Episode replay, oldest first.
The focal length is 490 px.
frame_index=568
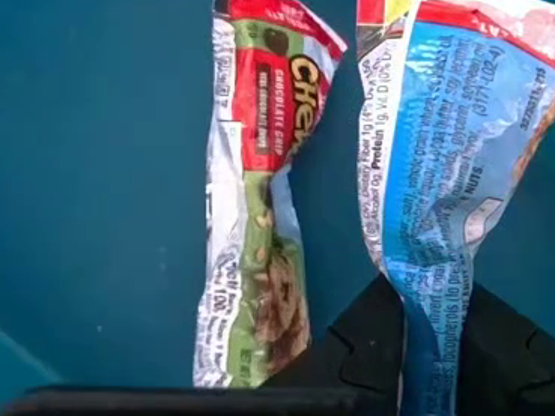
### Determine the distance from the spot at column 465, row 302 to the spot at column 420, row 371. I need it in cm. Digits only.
1.3

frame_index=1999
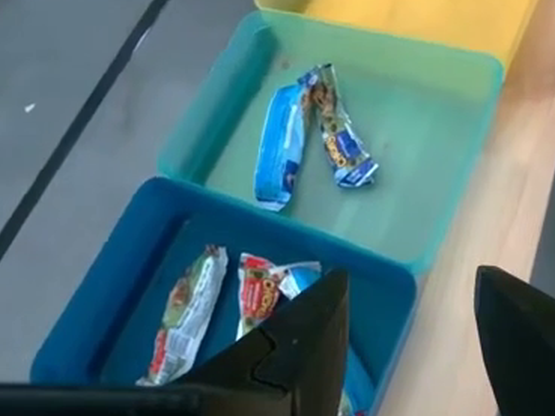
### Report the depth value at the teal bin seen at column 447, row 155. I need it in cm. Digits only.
41.6

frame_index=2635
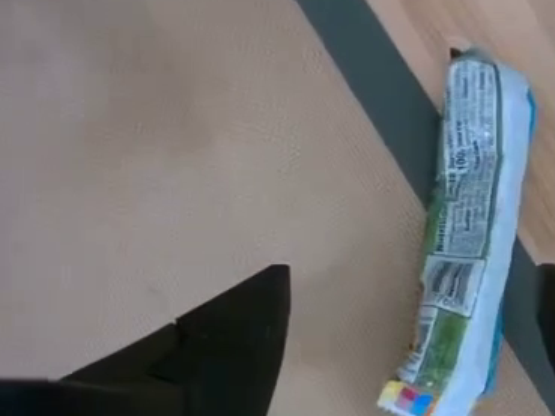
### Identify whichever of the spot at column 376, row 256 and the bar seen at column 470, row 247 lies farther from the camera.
spot at column 376, row 256

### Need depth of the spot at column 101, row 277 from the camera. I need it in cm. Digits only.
20.0

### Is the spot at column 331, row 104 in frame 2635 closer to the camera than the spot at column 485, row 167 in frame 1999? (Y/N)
Y

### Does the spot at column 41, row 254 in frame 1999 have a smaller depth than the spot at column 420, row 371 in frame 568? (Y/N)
N

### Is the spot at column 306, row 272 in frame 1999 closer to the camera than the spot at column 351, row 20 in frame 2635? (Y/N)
N

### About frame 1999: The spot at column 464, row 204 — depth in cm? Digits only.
39.4

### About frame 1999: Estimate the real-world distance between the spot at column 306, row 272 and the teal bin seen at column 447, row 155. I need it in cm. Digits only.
16.2

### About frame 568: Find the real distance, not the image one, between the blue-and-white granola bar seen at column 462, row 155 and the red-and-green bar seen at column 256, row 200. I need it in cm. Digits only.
6.1

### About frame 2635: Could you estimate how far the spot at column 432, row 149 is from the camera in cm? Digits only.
18.4

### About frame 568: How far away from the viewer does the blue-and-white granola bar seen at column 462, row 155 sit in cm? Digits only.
7.3

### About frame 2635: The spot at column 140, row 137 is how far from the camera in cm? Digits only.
20.5

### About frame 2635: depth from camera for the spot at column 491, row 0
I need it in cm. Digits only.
18.8

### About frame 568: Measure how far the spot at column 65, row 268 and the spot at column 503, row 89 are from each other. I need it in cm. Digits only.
14.5

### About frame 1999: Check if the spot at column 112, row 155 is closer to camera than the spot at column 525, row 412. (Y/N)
N

